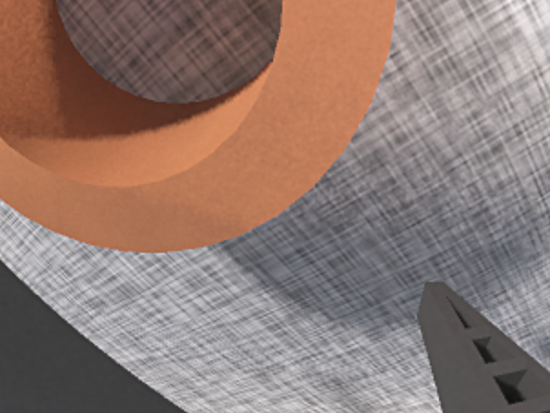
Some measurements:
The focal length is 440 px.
Which is closer to the camera if you compare the spot at (221, 86) and the spot at (59, 124)? -> Looks like the spot at (59, 124).
Which is closer to the camera if you compare the spot at (385, 250) and the spot at (281, 328)? -> Looks like the spot at (385, 250).
Out of the spot at (248, 57) and the spot at (509, 255), which is closer in? -> Looks like the spot at (248, 57).
